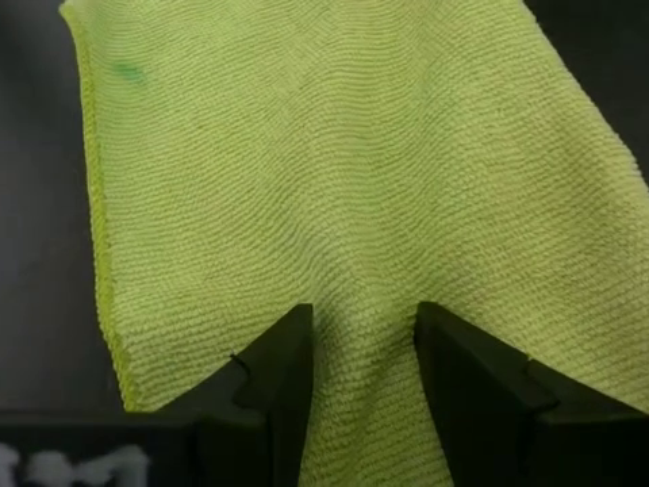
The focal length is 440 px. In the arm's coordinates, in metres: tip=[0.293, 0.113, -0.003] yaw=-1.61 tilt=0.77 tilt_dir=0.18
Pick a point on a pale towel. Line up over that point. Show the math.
Pale towel: at (361, 379)
Spot straight below the gripper: (364, 317)
Error right in the picture ≈ 0.000 m
Error up in the picture ≈ -0.014 m
Picture right, in the arm's axes = (cos(yaw), sin(yaw)) = (cos(-1.61), sin(-1.61)) = (-0.039, -0.999)
Picture up, in the arm's axes = (-sin(yaw), cos(yaw)) = (0.999, -0.039)
Move = error right * picture right + error up * picture up = 0.000 * (-0.039, -0.999) + (-0.014) * (0.999, -0.039) = (-0.014, 0.001) m
New position = tip + move = (0.293, 0.113) + (-0.014, 0.001) = (0.279, 0.114) m
Length of the move = sqrt((-0.014)^2 + 0.001^2) = 0.014 m
Lined up already (within 0.02 m)? 0.014 < 0.02, so yes
